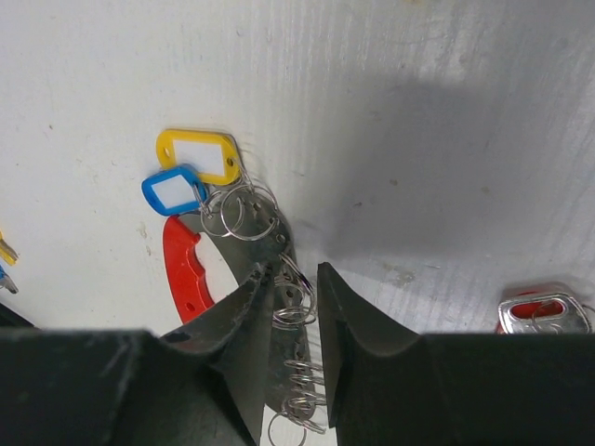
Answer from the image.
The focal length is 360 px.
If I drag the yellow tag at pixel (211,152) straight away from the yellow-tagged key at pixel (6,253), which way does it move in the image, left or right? right
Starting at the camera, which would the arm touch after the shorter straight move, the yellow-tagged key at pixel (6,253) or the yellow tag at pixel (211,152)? the yellow tag
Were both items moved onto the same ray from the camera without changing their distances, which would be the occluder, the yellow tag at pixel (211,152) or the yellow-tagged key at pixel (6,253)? the yellow tag
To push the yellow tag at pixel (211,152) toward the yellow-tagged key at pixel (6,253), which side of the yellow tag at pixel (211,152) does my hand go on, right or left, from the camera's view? right
